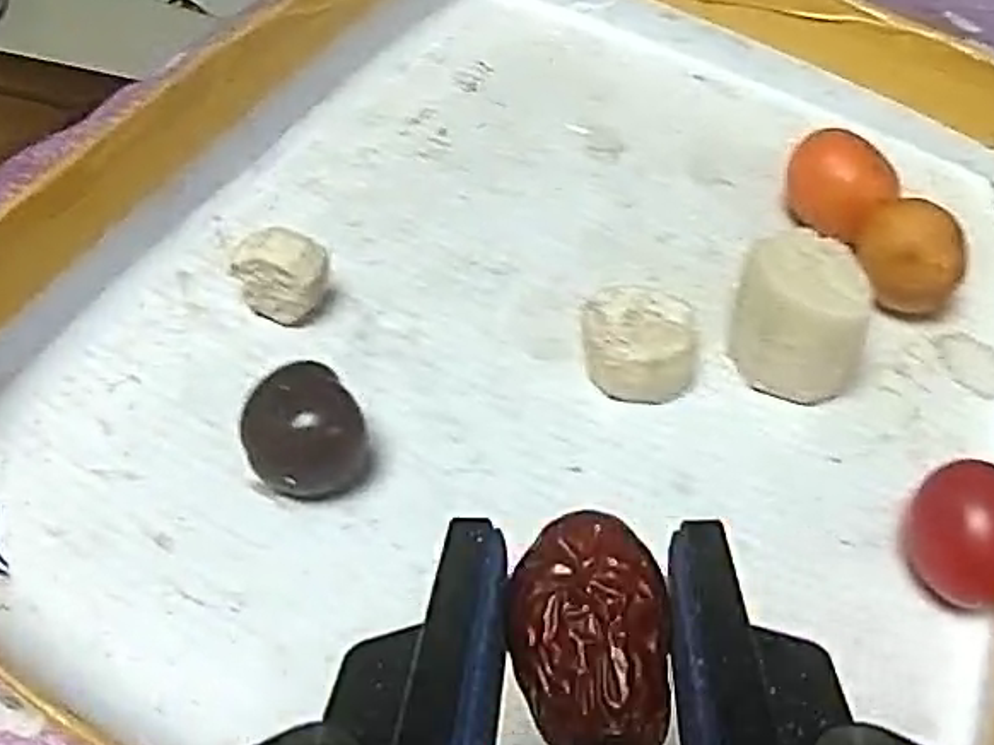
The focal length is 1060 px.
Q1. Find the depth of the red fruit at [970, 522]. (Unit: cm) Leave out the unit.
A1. 19.9

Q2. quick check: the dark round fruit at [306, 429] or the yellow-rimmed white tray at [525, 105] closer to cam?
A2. dark round fruit

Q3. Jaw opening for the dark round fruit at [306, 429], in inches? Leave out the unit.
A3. 1.0

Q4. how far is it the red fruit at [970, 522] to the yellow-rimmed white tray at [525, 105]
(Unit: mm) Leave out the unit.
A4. 183

